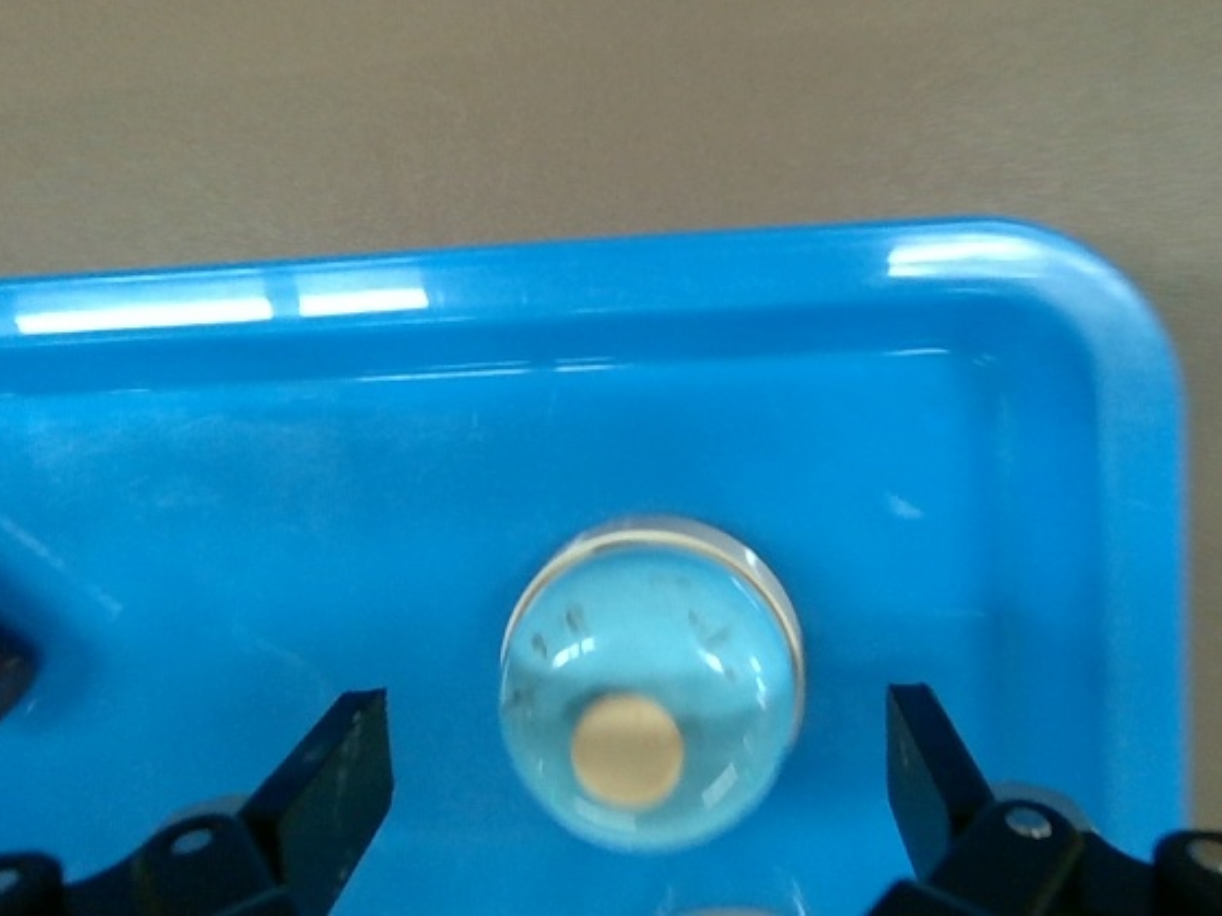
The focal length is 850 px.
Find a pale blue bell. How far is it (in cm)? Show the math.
Position in the image: (650, 685)
Edge pixels: (652, 517), (652, 851)
Size in the image = 851 - 517 = 334 px
True size ~ 6.3 cm
Distance from the camera = focal length * true size / size in the image = 850 * 6.3 / 334 = 16.0 cm
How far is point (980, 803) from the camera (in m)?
0.112
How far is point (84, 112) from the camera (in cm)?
19.2
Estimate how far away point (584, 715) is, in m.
0.149
